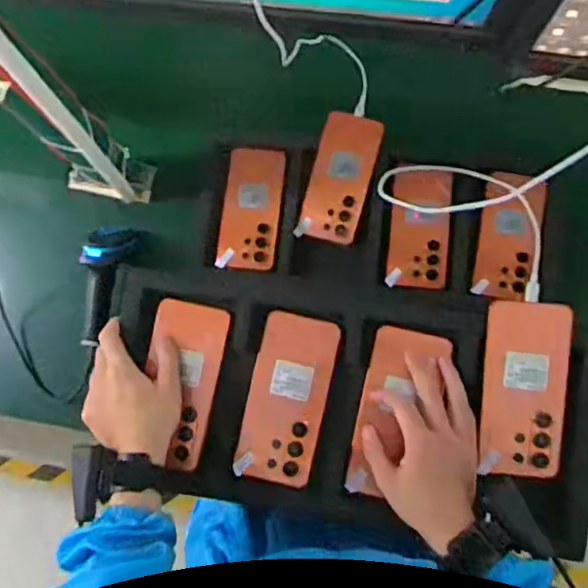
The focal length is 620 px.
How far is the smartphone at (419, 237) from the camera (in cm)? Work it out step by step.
Edge pixels: (425, 171), (416, 288)
Actual span across the view ≈ 15.8 cm
Apparent span = √((425 - 416)² + (288 - 171)²) = 117 px
Distance from the camera = focal length × actual span / apparent span = 620 × 15.8 / 117 = 83.7 cm
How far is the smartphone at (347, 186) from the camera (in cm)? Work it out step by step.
Edge pixels: (357, 116), (322, 239)
Actual span across the view ≈ 17.5 cm
Apparent span = √((357 - 322)² + (239 - 116)²) = 128 px
Distance from the camera = focal length × actual span / apparent span = 620 × 17.5 / 128 = 84.8 cm
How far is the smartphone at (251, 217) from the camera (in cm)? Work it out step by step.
Edge pixels: (260, 149), (243, 269)
Actual span across the view ≈ 17.0 cm
Apparent span = √((260 - 243)² + (269 - 149)²) = 121 px
Distance from the camera = focal length × actual span / apparent span = 620 × 17.0 / 121 = 87.1 cm
